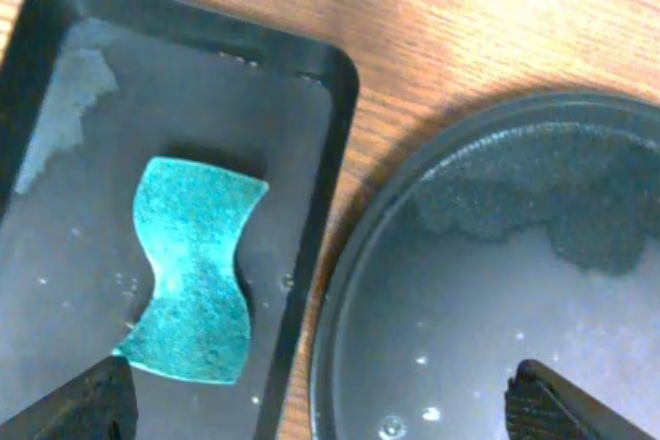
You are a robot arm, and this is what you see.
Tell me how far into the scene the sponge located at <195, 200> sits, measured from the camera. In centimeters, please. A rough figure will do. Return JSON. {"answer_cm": 28}
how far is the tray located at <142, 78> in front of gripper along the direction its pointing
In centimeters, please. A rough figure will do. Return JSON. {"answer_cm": 25}
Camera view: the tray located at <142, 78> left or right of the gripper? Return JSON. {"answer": "left"}
